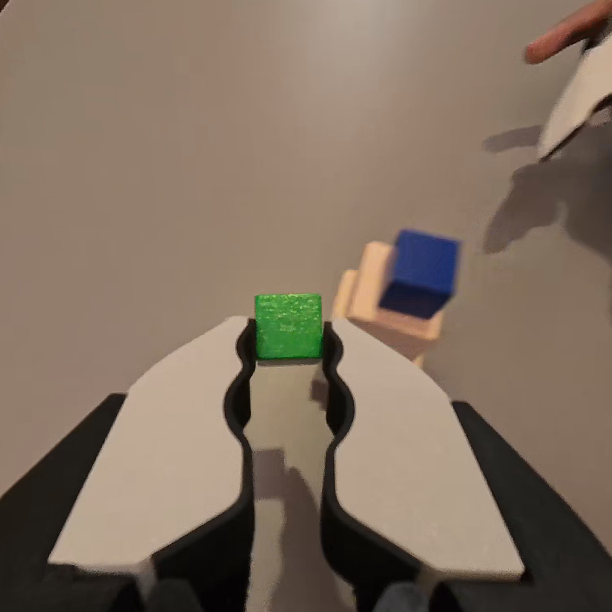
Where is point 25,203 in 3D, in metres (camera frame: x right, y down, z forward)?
(-0.188, -0.066, 0.301)

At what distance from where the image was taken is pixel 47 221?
297mm

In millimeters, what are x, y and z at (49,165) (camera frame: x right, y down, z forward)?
(-177, -94, 315)

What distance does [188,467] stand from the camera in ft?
0.243

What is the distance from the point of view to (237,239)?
30.6cm

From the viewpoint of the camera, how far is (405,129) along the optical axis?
0.363m

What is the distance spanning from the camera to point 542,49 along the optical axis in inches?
11.93

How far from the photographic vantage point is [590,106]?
0.253 metres

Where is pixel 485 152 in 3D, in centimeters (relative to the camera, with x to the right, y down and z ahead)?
(13.7, -11.3, 36.2)

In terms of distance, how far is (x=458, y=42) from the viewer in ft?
1.343

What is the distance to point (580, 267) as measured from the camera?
326mm

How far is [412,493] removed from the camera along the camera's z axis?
71 millimetres
